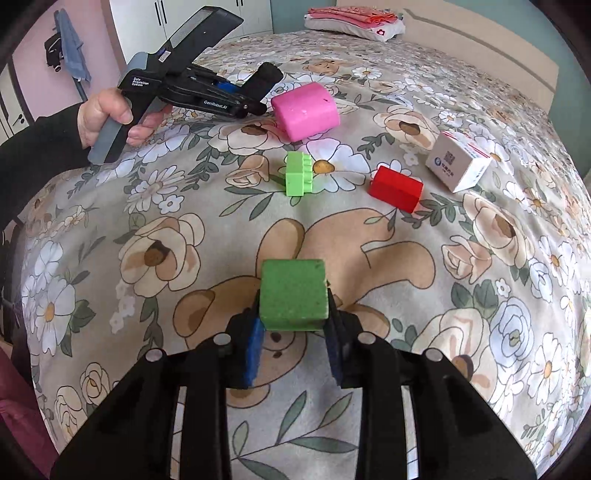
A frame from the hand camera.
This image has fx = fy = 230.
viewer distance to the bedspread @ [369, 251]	6 inches.
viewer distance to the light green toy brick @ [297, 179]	7 inches.
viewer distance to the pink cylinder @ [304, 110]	8 inches.
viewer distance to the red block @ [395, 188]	6 inches.
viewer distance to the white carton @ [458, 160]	6 inches.
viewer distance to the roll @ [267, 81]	8 inches.
